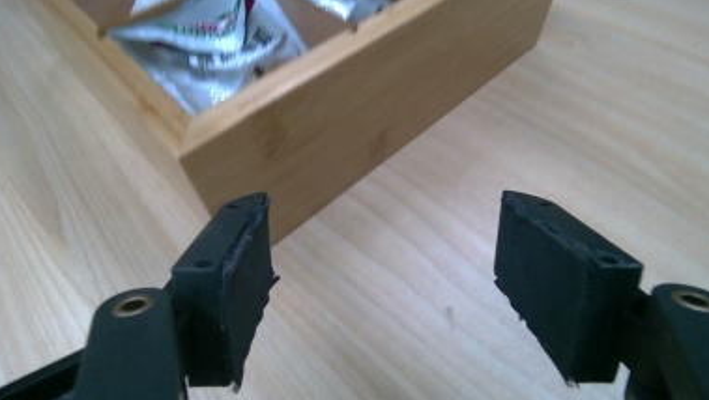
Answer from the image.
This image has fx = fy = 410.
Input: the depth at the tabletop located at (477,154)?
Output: ~210mm
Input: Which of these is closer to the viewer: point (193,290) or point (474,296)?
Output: Point (193,290)
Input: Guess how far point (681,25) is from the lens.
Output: ~268mm
